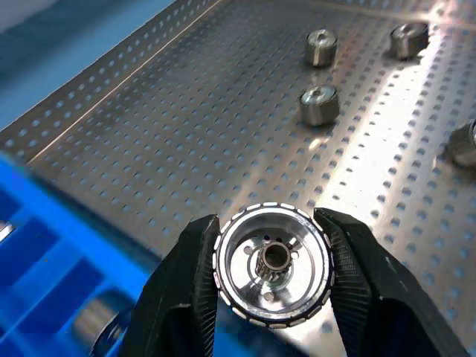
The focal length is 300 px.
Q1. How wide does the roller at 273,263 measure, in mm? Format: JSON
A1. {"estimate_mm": 36}

